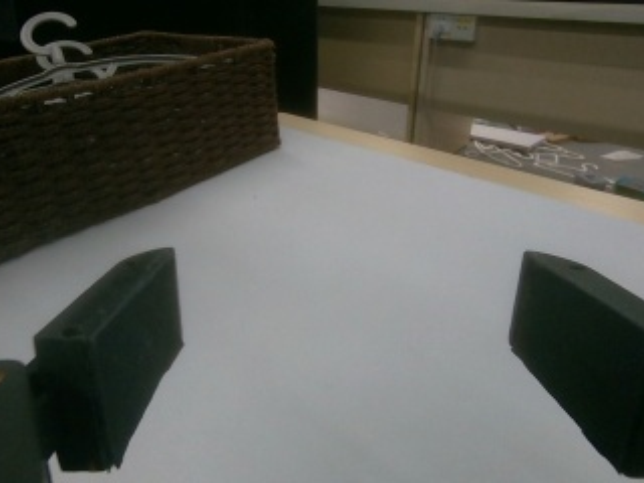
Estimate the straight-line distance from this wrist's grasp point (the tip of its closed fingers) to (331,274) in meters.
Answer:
0.219

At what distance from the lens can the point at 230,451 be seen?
0.211 meters

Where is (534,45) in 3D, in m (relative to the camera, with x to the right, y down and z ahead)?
(0.717, -0.665, 1.500)

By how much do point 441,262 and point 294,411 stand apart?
17.2 centimetres

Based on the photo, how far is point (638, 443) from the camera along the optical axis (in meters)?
0.071

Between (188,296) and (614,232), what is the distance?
1.157ft

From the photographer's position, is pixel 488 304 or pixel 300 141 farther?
pixel 300 141

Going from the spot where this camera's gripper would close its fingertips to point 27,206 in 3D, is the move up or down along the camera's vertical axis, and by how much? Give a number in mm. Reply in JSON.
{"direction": "up", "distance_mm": 35}

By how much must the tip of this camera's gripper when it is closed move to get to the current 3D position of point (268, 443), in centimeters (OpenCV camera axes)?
(-3.1, 9.4, 10.3)

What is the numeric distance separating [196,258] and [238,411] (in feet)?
0.500

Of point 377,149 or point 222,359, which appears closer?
point 222,359

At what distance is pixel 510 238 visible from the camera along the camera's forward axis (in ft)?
1.214

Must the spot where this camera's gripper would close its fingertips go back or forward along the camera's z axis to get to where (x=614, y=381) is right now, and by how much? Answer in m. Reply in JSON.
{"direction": "back", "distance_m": 0.038}

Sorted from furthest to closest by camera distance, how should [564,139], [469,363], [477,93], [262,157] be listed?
1. [564,139]
2. [477,93]
3. [262,157]
4. [469,363]

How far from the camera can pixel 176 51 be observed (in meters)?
0.596

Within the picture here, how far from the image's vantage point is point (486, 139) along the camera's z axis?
94.43 inches

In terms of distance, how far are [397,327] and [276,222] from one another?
0.528 ft

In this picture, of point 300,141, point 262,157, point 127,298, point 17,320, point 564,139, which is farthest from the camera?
point 564,139

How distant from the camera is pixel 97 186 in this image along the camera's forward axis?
1.252 feet

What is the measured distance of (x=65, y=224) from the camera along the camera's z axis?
37.1 cm

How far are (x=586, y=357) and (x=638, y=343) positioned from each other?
1.2 centimetres

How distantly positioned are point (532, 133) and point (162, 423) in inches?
102.32

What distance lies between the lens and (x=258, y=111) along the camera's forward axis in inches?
19.82

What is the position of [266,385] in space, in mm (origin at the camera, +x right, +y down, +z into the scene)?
(-31, 81, 244)

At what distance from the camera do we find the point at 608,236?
0.373m

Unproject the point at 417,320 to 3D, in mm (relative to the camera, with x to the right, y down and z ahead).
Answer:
(62, 52, 288)

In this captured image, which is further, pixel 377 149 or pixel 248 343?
pixel 377 149
